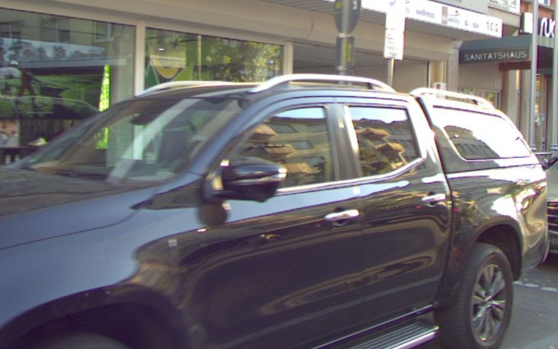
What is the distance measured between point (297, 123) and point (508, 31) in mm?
10852

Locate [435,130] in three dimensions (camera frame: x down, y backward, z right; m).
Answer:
(-0.29, -4.32, 1.01)

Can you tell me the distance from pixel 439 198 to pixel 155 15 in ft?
14.0

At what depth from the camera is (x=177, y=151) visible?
9.88 ft

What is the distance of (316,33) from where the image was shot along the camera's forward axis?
8.79m

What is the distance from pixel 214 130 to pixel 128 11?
4418 mm

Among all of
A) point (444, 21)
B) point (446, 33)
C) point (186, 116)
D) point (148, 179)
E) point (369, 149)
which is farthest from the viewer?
point (446, 33)

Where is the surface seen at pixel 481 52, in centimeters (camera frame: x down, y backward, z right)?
(-214, -1193, 363)

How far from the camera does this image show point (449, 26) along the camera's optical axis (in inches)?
403

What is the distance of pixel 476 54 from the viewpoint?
12056 mm

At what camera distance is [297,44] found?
372 inches

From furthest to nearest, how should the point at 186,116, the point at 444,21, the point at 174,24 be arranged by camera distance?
1. the point at 444,21
2. the point at 174,24
3. the point at 186,116

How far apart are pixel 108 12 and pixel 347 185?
175 inches

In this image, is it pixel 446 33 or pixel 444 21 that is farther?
pixel 446 33

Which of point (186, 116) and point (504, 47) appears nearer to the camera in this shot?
point (186, 116)

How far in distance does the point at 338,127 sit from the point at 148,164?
3.48ft

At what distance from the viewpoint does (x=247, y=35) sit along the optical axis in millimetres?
8391

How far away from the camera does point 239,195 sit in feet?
14.9

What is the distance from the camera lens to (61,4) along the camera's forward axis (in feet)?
20.8

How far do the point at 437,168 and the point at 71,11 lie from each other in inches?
169

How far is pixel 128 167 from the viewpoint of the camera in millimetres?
3210

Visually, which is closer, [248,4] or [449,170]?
[449,170]

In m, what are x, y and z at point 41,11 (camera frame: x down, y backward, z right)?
(-1.61, -6.30, -2.46)
